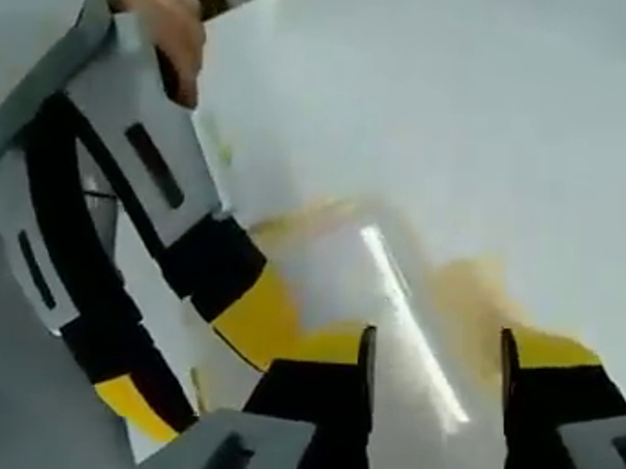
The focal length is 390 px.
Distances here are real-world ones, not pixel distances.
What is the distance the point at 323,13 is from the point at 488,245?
1.294ft

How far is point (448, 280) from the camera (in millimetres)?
218

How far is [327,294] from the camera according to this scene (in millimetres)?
242

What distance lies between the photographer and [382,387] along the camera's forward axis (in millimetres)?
201

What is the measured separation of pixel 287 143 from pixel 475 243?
18.2 cm

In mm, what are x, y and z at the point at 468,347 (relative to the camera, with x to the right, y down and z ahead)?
(80, 65, 194)

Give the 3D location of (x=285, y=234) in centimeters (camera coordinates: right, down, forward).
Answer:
(-2.0, 0.0, 27.7)

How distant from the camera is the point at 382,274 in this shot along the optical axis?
0.772ft

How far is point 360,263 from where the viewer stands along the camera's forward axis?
0.803 feet

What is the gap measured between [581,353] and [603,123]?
245 millimetres

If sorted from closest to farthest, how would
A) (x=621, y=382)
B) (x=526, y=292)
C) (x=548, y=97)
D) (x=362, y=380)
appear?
(x=362, y=380) → (x=621, y=382) → (x=526, y=292) → (x=548, y=97)

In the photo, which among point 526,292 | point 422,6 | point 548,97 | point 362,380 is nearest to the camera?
point 362,380

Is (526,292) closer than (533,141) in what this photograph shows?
Yes

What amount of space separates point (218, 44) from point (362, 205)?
15.06 inches

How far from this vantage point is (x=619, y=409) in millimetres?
56

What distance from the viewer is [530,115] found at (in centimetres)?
25.7

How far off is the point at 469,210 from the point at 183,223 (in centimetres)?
19.1

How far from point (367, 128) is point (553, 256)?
0.179 metres

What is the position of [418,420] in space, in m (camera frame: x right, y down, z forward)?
(0.048, 0.101, 0.185)

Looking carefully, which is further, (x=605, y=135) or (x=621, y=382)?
(x=605, y=135)

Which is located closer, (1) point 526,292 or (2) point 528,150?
(1) point 526,292

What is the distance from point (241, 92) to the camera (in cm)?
40.2

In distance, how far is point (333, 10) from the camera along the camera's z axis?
0.455m
